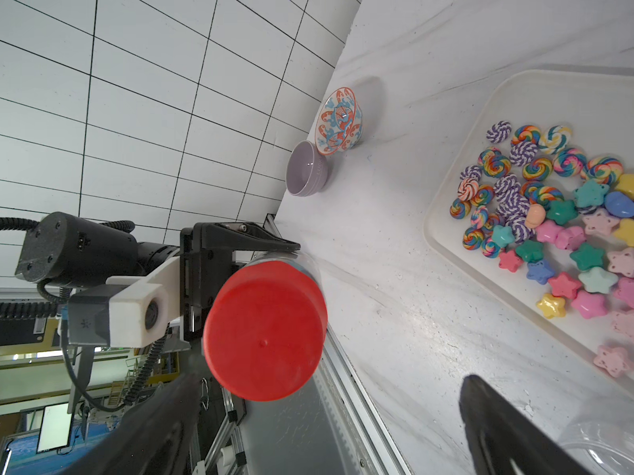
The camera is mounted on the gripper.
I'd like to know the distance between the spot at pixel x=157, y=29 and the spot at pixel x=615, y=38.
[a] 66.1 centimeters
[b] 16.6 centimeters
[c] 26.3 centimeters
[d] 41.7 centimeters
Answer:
a
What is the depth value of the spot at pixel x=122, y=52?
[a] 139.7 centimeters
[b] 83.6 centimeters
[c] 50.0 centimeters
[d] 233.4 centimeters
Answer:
c
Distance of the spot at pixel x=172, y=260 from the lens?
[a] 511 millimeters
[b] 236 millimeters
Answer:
b
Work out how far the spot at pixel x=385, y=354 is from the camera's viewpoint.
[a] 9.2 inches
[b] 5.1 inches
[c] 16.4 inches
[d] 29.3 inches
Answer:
c
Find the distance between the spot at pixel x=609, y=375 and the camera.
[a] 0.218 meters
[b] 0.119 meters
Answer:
a
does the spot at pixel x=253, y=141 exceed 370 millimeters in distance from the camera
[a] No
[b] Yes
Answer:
b
